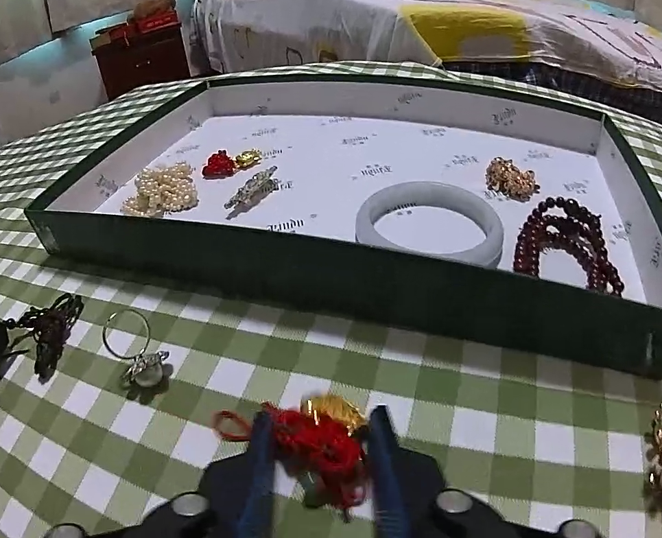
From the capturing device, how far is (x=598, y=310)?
11.9 cm

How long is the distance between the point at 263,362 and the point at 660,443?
149 millimetres

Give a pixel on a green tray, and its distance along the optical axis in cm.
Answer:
(333,280), 15.4 cm

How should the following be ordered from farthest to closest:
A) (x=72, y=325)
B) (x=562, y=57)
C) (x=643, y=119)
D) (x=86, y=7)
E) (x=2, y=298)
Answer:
(x=86, y=7), (x=562, y=57), (x=643, y=119), (x=2, y=298), (x=72, y=325)

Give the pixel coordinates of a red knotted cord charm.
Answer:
[326, 445]

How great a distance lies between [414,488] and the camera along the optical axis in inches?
2.92

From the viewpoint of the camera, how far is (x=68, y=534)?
0.052m

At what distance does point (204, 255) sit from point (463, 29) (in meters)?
0.538

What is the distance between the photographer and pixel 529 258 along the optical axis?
169mm

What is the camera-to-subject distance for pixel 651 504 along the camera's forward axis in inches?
3.59

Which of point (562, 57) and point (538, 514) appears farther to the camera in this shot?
point (562, 57)

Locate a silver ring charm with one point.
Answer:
(144, 369)

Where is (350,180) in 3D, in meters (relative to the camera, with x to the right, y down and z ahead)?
(0.011, -0.051, 0.242)

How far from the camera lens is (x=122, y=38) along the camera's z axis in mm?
1674

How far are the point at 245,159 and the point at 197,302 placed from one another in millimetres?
125

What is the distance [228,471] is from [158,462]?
56mm

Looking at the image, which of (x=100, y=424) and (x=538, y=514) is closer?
(x=538, y=514)

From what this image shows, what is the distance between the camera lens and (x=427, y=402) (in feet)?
0.435

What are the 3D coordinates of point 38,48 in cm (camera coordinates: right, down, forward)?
(-162.7, -133.0, 172.4)

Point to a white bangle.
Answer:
(432, 225)

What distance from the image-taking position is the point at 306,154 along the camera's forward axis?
0.900 ft
